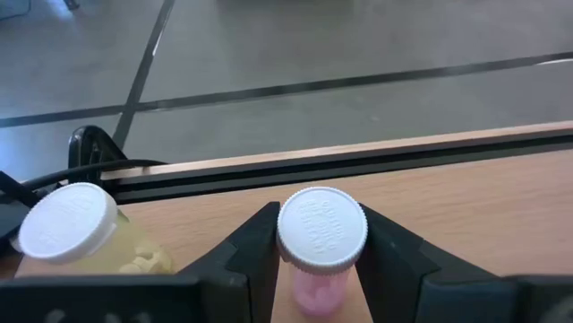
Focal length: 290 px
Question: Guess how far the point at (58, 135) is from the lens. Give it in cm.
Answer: 149.3

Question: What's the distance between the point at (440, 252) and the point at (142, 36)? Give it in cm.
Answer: 240.0

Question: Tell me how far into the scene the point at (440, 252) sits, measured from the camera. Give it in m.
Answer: 0.067

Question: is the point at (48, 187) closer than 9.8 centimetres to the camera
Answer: no

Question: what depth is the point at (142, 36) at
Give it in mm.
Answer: 2016

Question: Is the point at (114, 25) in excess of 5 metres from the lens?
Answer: no

